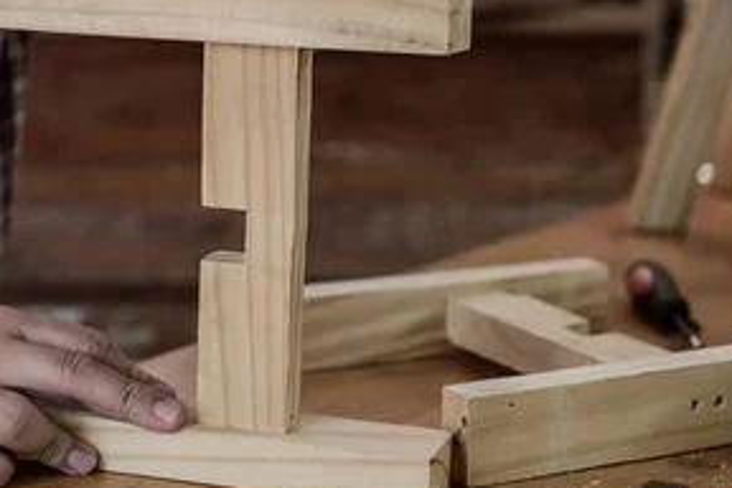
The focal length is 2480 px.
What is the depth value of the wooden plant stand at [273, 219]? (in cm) 121 centimeters from the camera.
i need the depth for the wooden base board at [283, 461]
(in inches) I'd say 48 inches.
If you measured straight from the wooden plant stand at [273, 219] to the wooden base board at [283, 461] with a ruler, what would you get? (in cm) About 12 centimeters apart.
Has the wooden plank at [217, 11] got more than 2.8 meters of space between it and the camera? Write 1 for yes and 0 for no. 0
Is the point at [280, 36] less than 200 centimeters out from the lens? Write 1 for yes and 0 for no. 1
